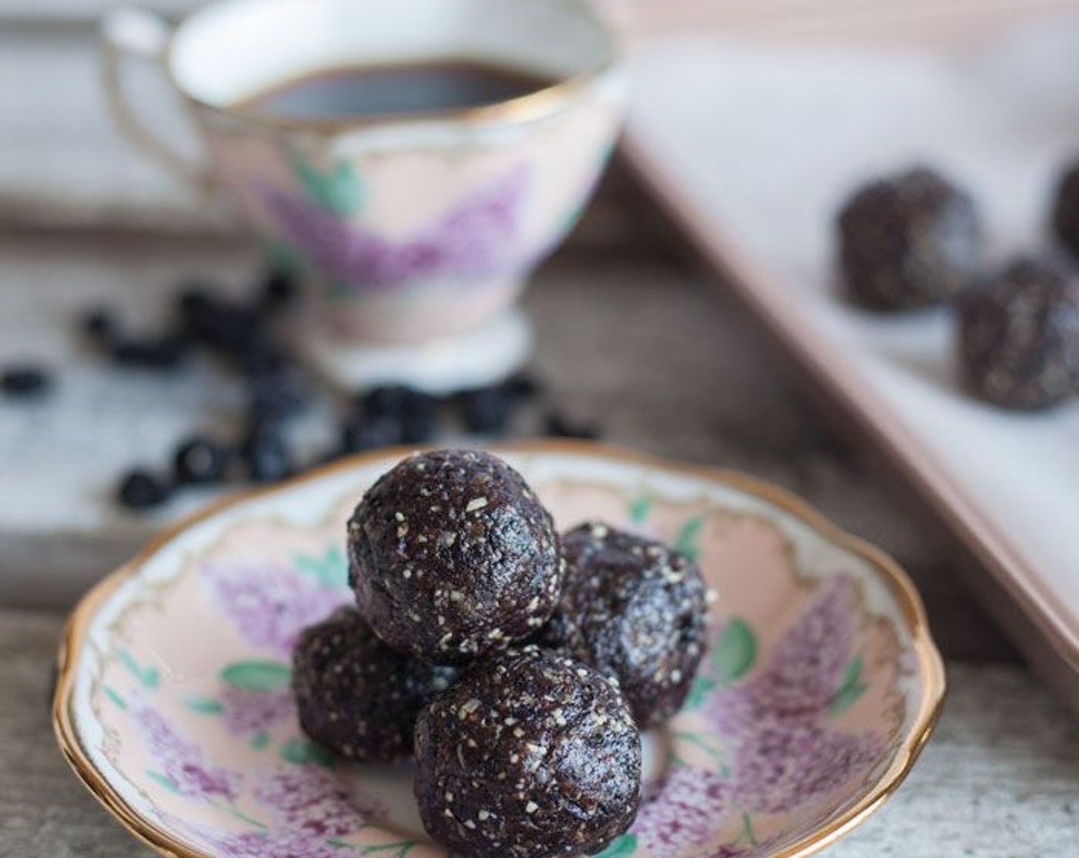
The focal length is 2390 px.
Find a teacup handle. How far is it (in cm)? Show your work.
Location: (145, 49)
Opposite edges: (116, 10), (198, 189)
Size in pixels = sqrt((198 - 116)^2 + (189 - 10)^2) = 197 px
Actual size: about 3.9 cm
Distance from the camera = focal length * actual size / size in pixels = 2390 * 3.9 / 197 = 47.3 cm
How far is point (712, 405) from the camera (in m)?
0.470
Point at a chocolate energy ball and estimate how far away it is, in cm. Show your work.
Location: (452, 556)
Opposite edges: (364, 498), (547, 617)
Size in pixels = sqrt((547 - 364)^2 + (617 - 498)^2) = 218 px
Actual size: about 3.1 cm
Distance from the camera = focal length * actual size / size in pixels = 2390 * 3.1 / 218 = 34.0 cm
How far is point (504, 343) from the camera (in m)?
0.479
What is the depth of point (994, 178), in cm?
51.4
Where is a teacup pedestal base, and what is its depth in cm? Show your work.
Location: (422, 358)
Opposite edges: (307, 363), (530, 352)
Size in pixels = sqrt((530 - 307)^2 + (363 - 352)^2) = 223 px
Actual size: about 4.4 cm
Distance from the camera = focal length * actual size / size in pixels = 2390 * 4.4 / 223 = 47.2 cm
